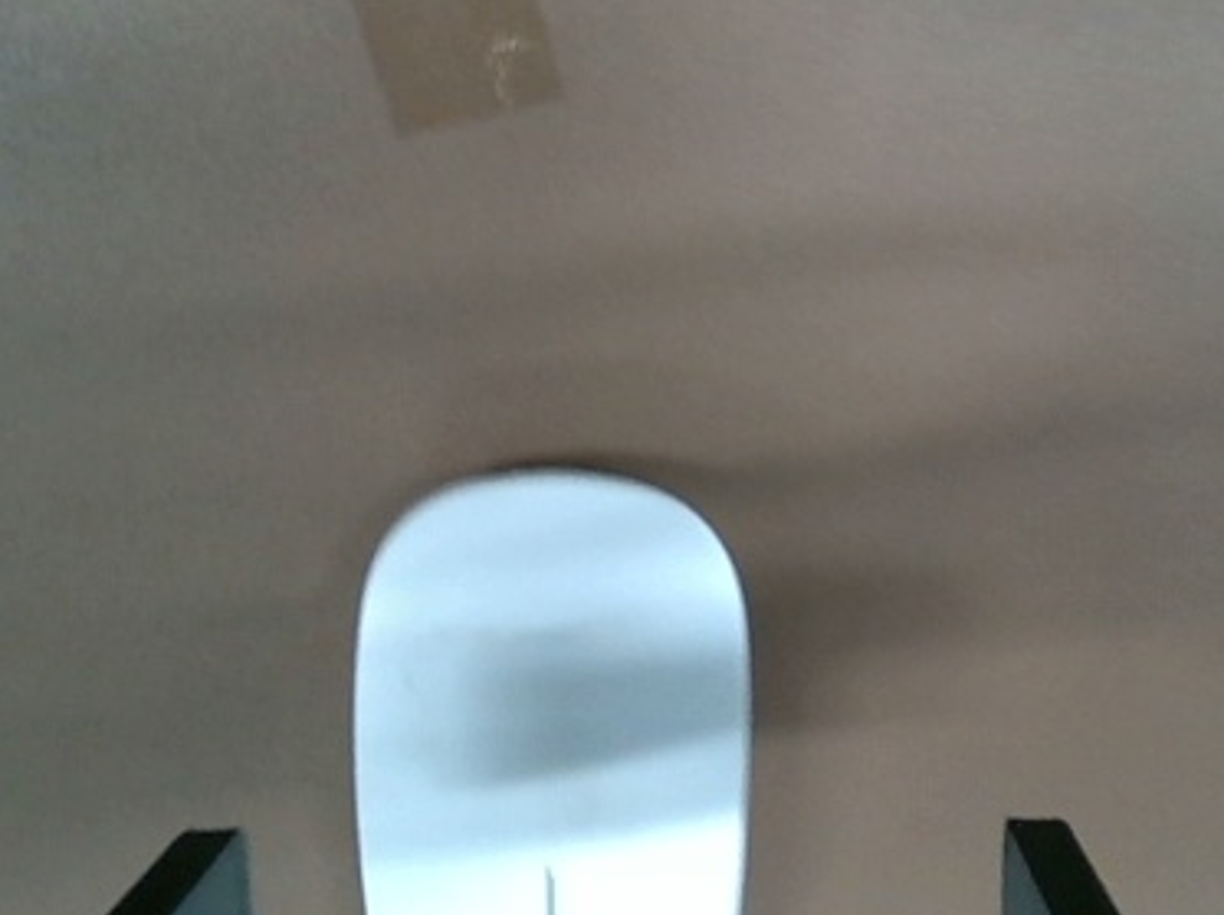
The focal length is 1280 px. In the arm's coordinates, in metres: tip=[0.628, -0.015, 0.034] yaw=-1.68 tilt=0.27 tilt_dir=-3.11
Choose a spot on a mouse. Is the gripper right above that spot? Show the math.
Mouse: at (552, 650)
Where the gripper would land: (636, 720)
Offset right in the picture ≈ -0.012 m
Offset up in the picture ≈ 0.011 m
Picture right, in the arm's axes = (cos(yaw), sin(yaw)) = (cos(-1.68), sin(-1.68)) = (-0.109, -0.994)
Picture up, in the arm's axes = (-sin(yaw), cos(yaw)) = (0.994, -0.109)
Move = offset right × picture right + offset up × picture up = -0.012 × (-0.109, -0.994) + 0.011 × (0.994, -0.109) = (0.012, 0.011) m
Goal = tip + move = (0.628, -0.015) + (0.012, 0.011) = (0.640, -0.004) m
Distance to move = √(0.012² + 0.011²) = 0.016 m
Lined up (within 0.02 m)? 0.016 < 0.02, so yes
